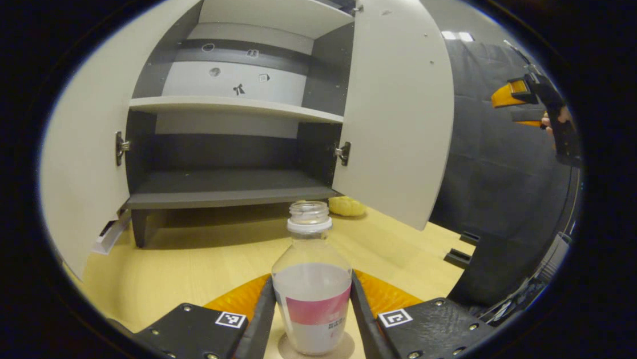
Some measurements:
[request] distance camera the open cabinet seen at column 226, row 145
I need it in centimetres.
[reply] Approx. 51.9 cm.
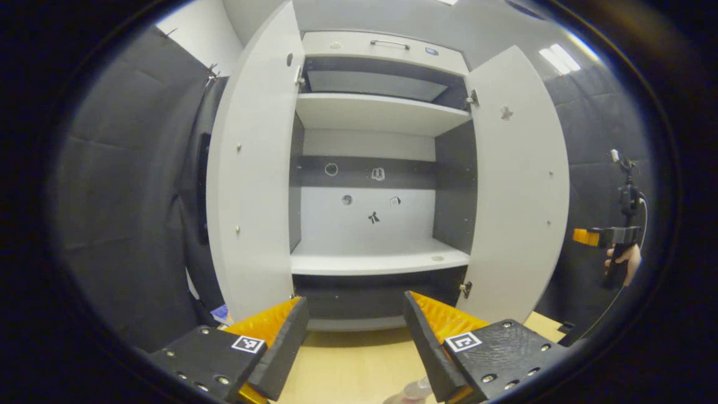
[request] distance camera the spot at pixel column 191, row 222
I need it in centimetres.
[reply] Approx. 69.8 cm.
